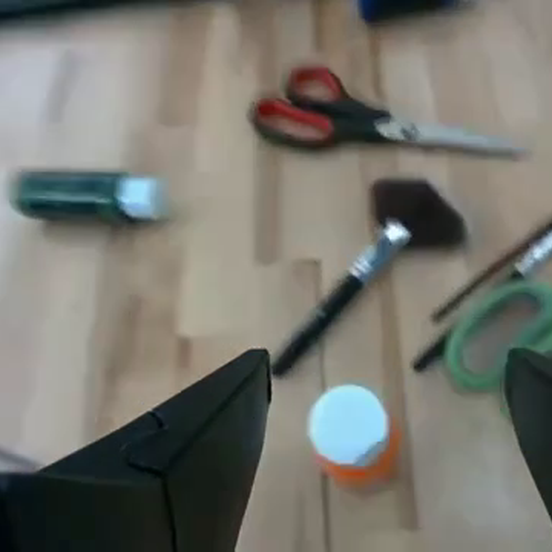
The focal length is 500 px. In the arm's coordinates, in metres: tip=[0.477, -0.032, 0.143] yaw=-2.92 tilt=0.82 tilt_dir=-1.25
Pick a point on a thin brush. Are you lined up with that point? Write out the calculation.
Thin brush: at (534, 235)
Going straight down, the gripper lands at: (399, 459)
Offset right in the picture ~ 0.086 m
Offset up in the picture ~ 0.125 m
Picture right, in the arm's axes = (cos(yaw), sin(yaw)) = (cos(-2.92), sin(-2.92)) = (-0.976, -0.220)
Picture up, in the arm's axes = (-sin(yaw), cos(yaw)) = (0.220, -0.976)
Move = offset right * picture right + offset up * picture up = 0.086 * (-0.976, -0.220) + 0.125 * (0.220, -0.976) = (-0.056, -0.141) m
Goal = tip + move = (0.477, -0.032) + (-0.056, -0.141) = (0.421, -0.173) m
Distance to move = sqrt((-0.056)**2 + (-0.141)**2) = 0.152 m
Lined up (within 0.02 m)? 0.152 >= 0.02, so no
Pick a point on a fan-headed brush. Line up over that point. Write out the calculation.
Fan-headed brush: at (385, 244)
Going straight down, the gripper lands at: (399, 459)
Offset right in the picture ~ -0.003 m
Offset up in the picture ~ 0.121 m
Picture right, in the arm's axes = (cos(yaw), sin(yaw)) = (cos(-2.92), sin(-2.92)) = (-0.976, -0.220)
Picture up, in the arm's axes = (-sin(yaw), cos(yaw)) = (0.220, -0.976)
Move = offset right * picture right + offset up * picture up = -0.003 * (-0.976, -0.220) + 0.121 * (0.220, -0.976) = (0.030, -0.117) m
Goal = tip + move = (0.477, -0.032) + (0.030, -0.117) = (0.507, -0.149) m
Distance to move = sqrt(0.030**2 + (-0.117)**2) = 0.121 m
Lined up to begin with (within 0.02 m)? 0.121 >= 0.02, so no
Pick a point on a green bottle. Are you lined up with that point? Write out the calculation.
Green bottle: at (88, 195)
Going straight down, the gripper lands at: (399, 459)
Offset right in the picture ~ -0.188 m
Offset up in the picture ~ 0.156 m
Picture right, in the arm's axes = (cos(yaw), sin(yaw)) = (cos(-2.92), sin(-2.92)) = (-0.976, -0.220)
Picture up, in the arm's axes = (-sin(yaw), cos(yaw)) = (0.220, -0.976)
Move = offset right * picture right + offset up * picture up = -0.188 * (-0.976, -0.220) + 0.156 * (0.220, -0.976) = (0.218, -0.111) m
Goal = tip + move = (0.477, -0.032) + (0.218, -0.111) = (0.695, -0.143) m
Distance to move = sqrt(0.218**2 + (-0.111)**2) = 0.245 m
Lined up (within 0.02 m)? 0.245 >= 0.02, so no
